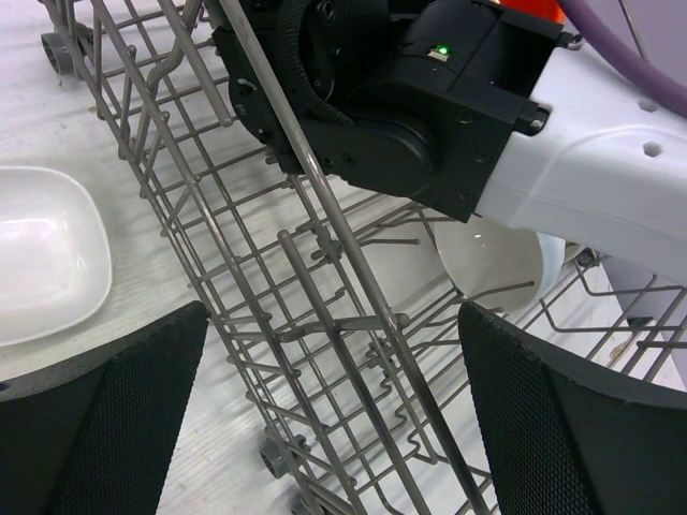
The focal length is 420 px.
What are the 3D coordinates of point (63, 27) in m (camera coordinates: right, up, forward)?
(-0.172, 0.140, 0.249)

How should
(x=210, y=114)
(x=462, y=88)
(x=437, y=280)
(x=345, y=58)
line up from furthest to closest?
(x=437, y=280) > (x=210, y=114) > (x=345, y=58) > (x=462, y=88)

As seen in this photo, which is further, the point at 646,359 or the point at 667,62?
the point at 646,359

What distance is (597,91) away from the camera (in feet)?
0.50

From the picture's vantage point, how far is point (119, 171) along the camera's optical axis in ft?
1.02

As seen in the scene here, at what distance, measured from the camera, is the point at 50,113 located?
0.970ft

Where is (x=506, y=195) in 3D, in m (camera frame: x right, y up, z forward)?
(0.061, 0.025, 0.163)

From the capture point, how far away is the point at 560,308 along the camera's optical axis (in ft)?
1.78

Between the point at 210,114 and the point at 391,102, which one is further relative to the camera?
the point at 210,114

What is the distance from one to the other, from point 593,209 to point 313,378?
266 mm

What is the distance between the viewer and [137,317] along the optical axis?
0.30 meters

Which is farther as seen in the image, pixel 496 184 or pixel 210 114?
pixel 210 114

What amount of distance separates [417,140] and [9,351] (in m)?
0.28

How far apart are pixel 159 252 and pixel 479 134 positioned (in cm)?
25.7

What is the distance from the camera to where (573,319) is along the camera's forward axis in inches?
21.77

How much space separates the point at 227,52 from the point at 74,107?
202 mm

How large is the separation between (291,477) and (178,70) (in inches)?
13.66

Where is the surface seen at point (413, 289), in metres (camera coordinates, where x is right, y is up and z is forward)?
(0.064, -0.029, 0.423)

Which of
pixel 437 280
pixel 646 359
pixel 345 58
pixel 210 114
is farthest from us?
pixel 646 359

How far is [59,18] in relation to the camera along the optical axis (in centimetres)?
24.6

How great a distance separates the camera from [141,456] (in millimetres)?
104

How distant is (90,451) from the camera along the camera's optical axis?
8.5cm

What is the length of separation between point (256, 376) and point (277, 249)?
10.7 cm
